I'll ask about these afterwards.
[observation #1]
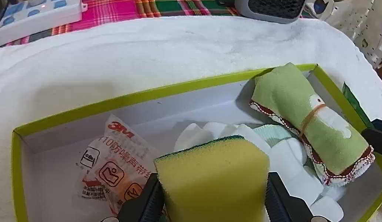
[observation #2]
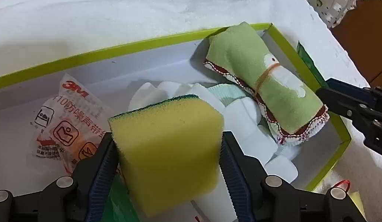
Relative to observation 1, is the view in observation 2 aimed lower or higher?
Lower.
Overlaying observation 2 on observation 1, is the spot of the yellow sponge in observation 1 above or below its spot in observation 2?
Below.
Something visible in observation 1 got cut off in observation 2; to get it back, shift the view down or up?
Up.
